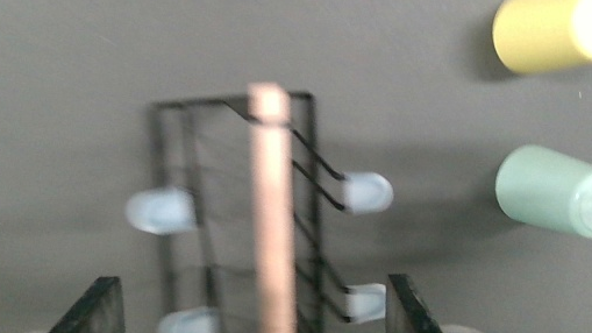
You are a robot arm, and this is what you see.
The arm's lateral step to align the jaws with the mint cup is 241 mm to the right.
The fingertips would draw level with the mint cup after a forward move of 224 mm.
